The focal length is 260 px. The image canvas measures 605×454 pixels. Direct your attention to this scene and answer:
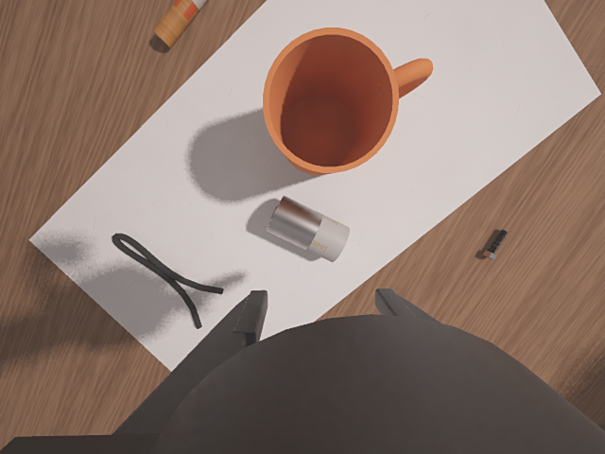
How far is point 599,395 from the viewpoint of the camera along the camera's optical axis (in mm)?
271

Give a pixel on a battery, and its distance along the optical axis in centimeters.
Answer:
(308, 229), 20.4 centimeters

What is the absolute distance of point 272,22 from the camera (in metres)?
0.207

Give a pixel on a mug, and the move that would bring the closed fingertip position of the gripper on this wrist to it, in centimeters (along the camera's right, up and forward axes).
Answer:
(335, 99), offset (1.7, 13.6, 9.0)

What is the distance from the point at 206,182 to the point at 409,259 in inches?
7.71

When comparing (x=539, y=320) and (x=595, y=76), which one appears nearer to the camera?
(x=595, y=76)

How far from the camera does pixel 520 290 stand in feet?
0.820

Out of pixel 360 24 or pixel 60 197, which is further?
pixel 60 197

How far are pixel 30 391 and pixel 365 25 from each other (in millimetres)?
464

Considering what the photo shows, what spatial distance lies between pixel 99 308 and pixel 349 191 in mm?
260

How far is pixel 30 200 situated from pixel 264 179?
0.682 ft

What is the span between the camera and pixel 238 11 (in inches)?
8.16

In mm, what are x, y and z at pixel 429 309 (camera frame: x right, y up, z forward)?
(122, -79, 253)

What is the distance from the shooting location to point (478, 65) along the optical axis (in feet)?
0.699

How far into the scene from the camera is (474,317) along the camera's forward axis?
0.255m

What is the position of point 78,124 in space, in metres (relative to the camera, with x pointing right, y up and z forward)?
(-0.188, 0.086, 0.222)

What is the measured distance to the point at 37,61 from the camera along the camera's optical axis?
213 mm

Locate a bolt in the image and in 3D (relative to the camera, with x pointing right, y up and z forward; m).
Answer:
[495,245], at (0.172, -0.016, 0.235)

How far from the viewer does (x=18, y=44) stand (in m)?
0.211
